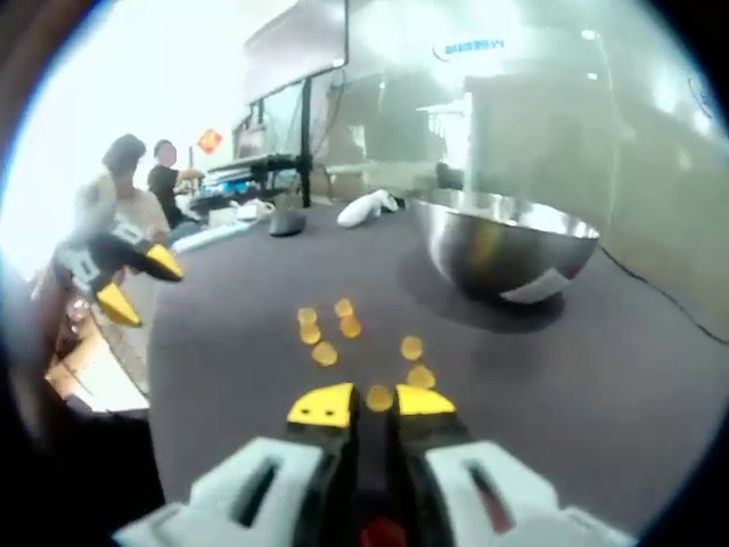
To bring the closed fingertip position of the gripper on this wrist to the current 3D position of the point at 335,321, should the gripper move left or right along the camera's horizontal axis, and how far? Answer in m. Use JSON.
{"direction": "left", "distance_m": 0.042}

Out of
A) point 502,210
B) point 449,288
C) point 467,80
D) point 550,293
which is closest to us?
point 550,293

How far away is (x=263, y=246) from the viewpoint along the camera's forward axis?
0.354 meters

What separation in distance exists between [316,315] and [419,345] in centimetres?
8.3

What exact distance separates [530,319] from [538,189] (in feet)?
1.553

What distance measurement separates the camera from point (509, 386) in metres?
0.124

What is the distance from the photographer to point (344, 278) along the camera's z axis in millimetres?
259

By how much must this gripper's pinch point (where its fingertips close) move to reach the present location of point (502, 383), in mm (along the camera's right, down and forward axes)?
(72, 15, 0)

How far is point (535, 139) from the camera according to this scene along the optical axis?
0.426m

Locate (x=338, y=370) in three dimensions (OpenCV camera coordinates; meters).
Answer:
(-0.022, 0.060, 0.142)

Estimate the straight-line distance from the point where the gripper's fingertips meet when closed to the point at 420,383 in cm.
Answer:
1.9

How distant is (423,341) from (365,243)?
0.228 m

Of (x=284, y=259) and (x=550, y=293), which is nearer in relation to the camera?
(x=550, y=293)

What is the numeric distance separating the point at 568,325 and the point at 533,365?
86mm

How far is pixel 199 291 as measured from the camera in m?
0.222

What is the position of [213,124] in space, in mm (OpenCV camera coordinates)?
(-2464, -2324, 2508)

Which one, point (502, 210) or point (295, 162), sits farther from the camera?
point (295, 162)

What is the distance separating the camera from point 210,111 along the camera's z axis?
2353mm

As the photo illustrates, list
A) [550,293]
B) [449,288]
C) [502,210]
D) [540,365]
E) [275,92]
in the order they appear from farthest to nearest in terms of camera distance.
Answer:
[275,92]
[502,210]
[449,288]
[550,293]
[540,365]

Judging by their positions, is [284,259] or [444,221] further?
[284,259]

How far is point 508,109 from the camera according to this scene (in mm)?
444

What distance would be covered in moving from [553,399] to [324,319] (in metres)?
0.184

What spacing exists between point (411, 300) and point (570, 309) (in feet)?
0.605

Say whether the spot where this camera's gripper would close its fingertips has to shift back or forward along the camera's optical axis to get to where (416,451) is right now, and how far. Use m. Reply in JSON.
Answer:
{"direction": "back", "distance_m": 0.068}

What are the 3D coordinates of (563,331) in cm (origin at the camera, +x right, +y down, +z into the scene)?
(17.7, 5.2, 16.8)

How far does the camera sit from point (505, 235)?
0.443 ft

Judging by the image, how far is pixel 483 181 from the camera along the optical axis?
0.598 meters
